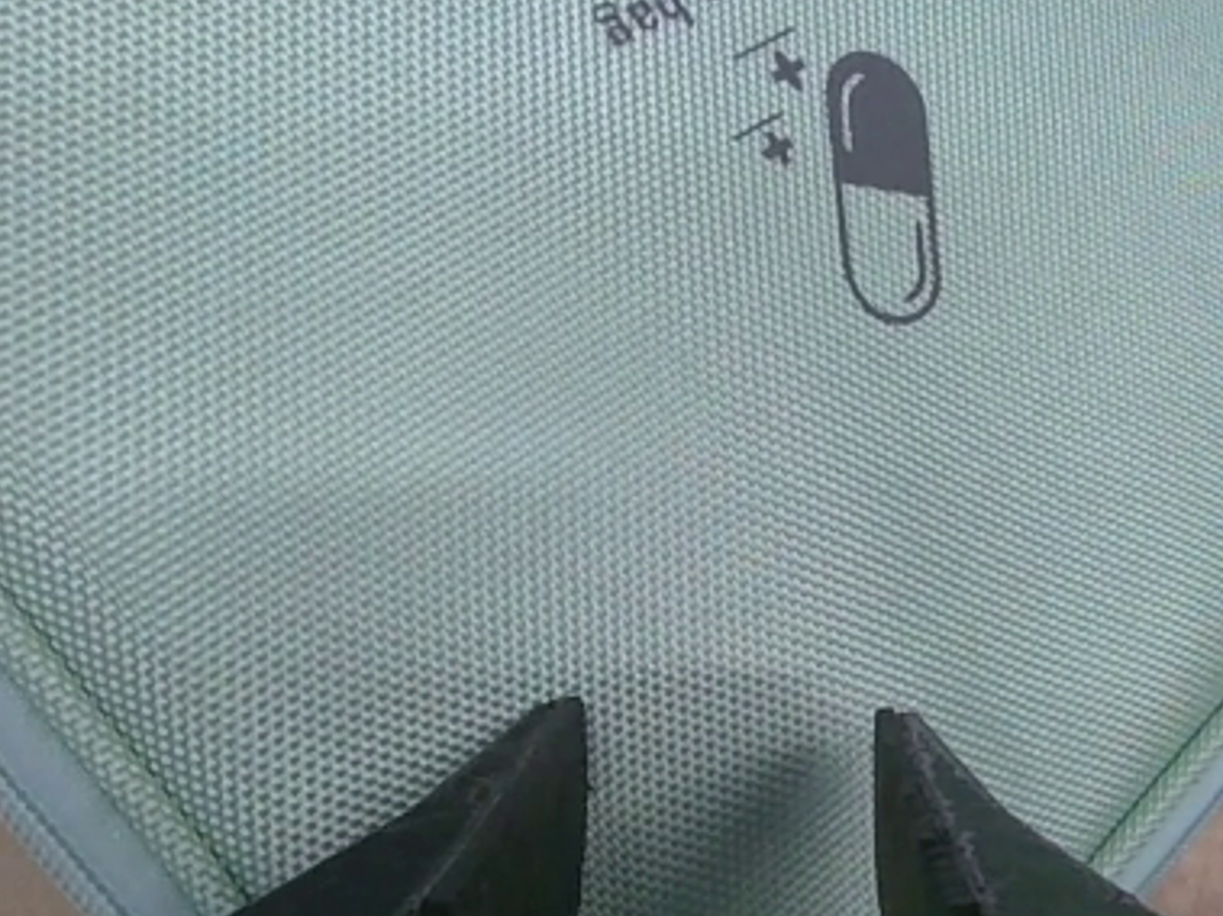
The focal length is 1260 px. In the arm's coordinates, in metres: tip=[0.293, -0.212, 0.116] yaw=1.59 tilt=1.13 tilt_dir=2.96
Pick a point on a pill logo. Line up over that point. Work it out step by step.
Pill logo: pixel (879, 124)
Spot straight below the gripper: (699, 743)
Offset right in the picture ≈ 0.022 m
Offset up in the picture ≈ 0.088 m
Picture right, in the arm's axes = (cos(yaw), sin(yaw)) = (cos(1.59), sin(1.59)) = (-0.019, 1.000)
Picture up, in the arm's axes = (-sin(yaw), cos(yaw)) = (-1.000, -0.019)
Move = offset right × picture right + offset up × picture up = 0.022 × (-0.019, 1.000) + 0.088 × (-1.000, -0.019) = (-0.088, 0.020) m
Goal = tip + move = (0.293, -0.212) + (-0.088, 0.020) = (0.205, -0.192) m
Distance to move = √((-0.088)² + 0.020²) = 0.090 m
Lined up before the move (within 0.02 m)? 0.090 ≥ 0.02, so no
